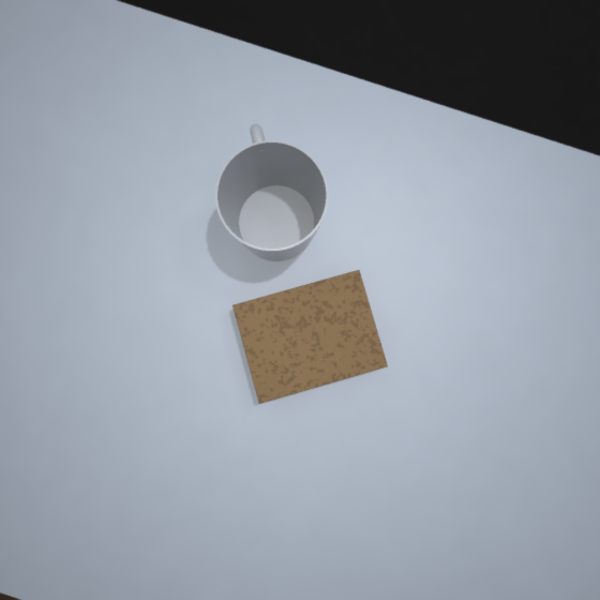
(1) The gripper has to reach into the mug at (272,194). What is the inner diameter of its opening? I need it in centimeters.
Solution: 8.1 centimetres
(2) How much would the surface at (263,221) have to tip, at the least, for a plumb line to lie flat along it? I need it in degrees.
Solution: 90°
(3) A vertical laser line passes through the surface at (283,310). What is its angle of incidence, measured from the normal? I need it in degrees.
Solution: 0°
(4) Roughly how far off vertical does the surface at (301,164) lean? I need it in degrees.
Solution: 4°
